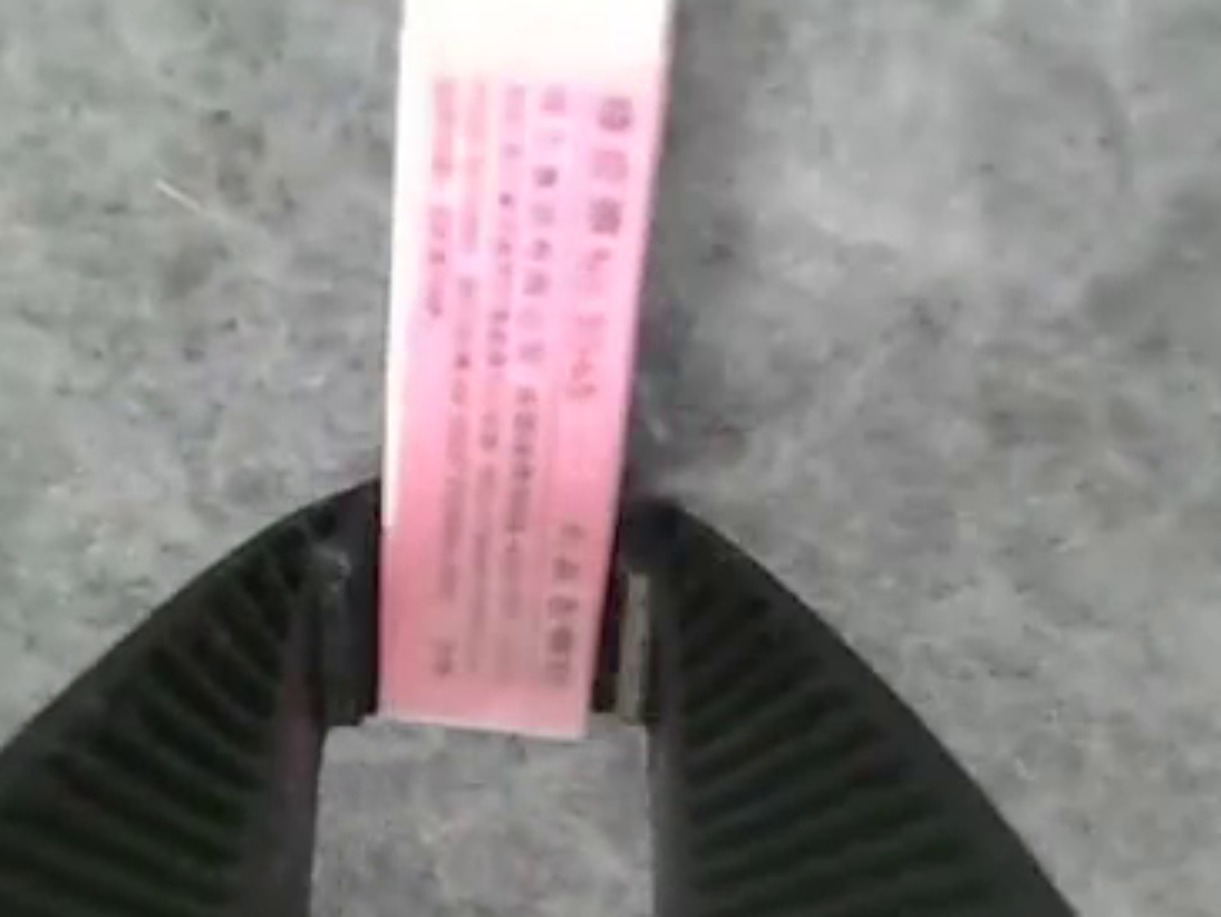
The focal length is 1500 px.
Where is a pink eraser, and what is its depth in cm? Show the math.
Pixel: (530, 229)
Endpoints: (390, 294), (637, 311)
Span in pixels = sqrt((637 - 390)^2 + (311 - 294)^2) = 248 px
Actual span: about 1.7 cm
Distance = focal length * actual span / span in pixels = 1500 * 1.7 / 248 = 10.3 cm
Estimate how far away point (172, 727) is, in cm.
10.0
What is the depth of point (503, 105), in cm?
9.3
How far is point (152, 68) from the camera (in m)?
0.108
